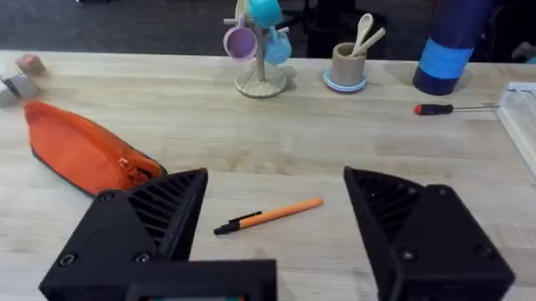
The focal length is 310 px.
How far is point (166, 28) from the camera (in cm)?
268.3
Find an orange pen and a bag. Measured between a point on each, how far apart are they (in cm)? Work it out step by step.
Orange pen: pixel (248, 221), depth ≈ 38.2 cm
Bag: pixel (77, 147), depth ≈ 38.5 cm
Difference in the image plane ≈ 23.4 cm
Depth difference = 38.5 - 38.2 = 0.3 cm
Distance = √(difference in the image plane² + depth difference²) = √(23.4² + 0.3²) = 23.4 cm
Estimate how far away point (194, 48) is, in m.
2.421
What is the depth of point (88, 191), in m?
0.396
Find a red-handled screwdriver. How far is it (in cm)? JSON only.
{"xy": [429, 109], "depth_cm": 51.5}
